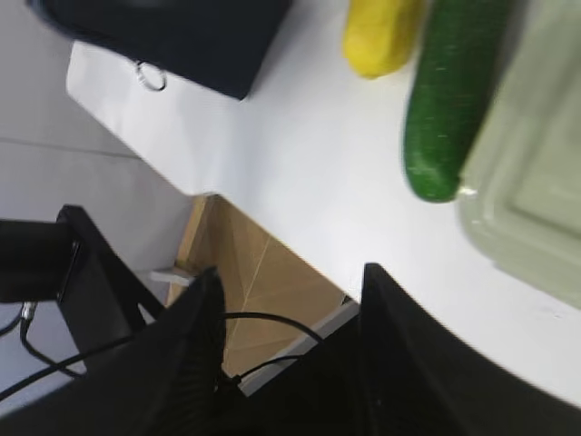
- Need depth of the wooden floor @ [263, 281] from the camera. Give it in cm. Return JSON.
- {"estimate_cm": 151.1}
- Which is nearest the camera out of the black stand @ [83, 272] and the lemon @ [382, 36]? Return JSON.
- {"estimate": "lemon"}
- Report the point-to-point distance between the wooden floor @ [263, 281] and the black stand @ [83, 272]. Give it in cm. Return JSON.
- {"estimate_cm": 96.4}
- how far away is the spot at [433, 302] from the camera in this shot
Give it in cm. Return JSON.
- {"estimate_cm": 27.9}
